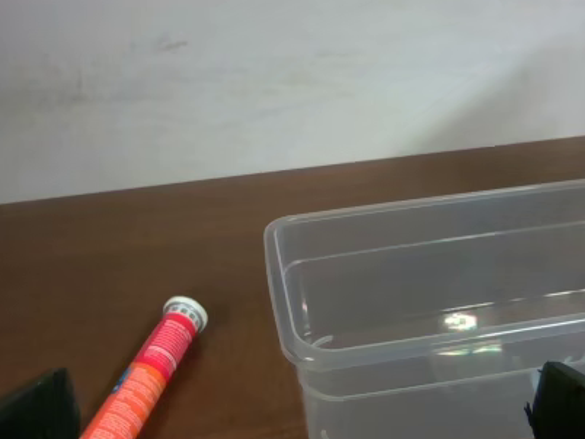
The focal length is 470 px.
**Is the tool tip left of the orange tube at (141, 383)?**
nope

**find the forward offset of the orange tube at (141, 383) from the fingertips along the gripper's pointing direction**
Roughly 15.0 centimeters.

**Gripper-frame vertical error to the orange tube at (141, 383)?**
14.7 centimeters down.

